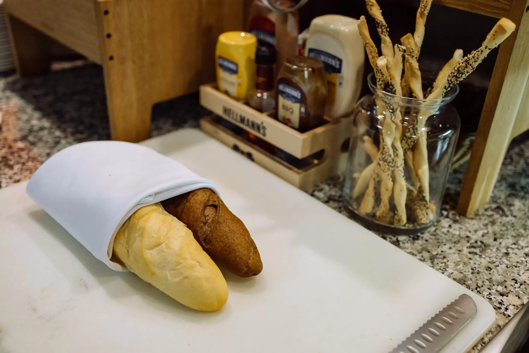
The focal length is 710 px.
Does the glass jar at (401, 161) measure less than 20cm from side to side? -> Yep.
Planning a pinch grasp on the wrapped bread in cloth at (131, 215): how wide is it? In centimeters, please. Leave out the unit. -> 12.7
the crusty baguette at (170, 259), width
In centimeters, please. Leave out the unit. -> 6.3
How much does the glass jar at (401, 161) measure along its longest side? In centimeters, please. Leave out the unit. -> 17.9
Depth estimate for the wrapped bread in cloth at (131, 215), please. In centimeters, please. Leave out the unit. -> 72.0
Length of the poppy seed breadstick at (396, 142) (longest side)? In centimeters, please. Leave out the unit. -> 20.1
Looking at this picture, how long is the sesame breadstick at (440, 92)? In centimeters, please. Leave out the unit. -> 23.1
